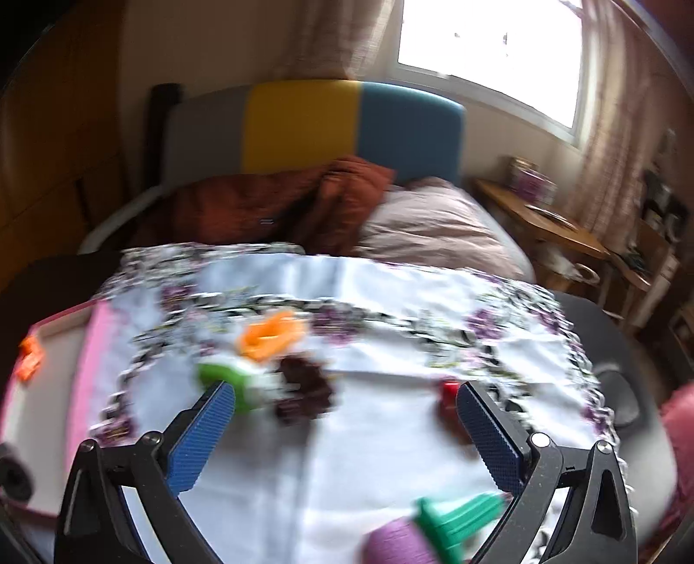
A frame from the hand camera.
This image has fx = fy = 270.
Report the depth value at the bedside table at x=547, y=221. In mm, please. No need to be exact. Digits only.
=> 746
Is point x=466, y=352 set back farther from the camera than point x=171, y=259?
=> No.
Taking depth into account, what's the distance between point x=248, y=93 and the bedside table at x=547, y=221 in mm? No need to be exact. Digits only.
=> 1168
the depth at point x=516, y=120 in mm? No need to be exact. Digits only.
=> 857
Give me the range from the camera to point x=324, y=350. In mm, please. No need to be exact. Digits only.
=> 289
Which of point x=248, y=93 and point x=324, y=504 is the camera farther from?
=> point x=248, y=93
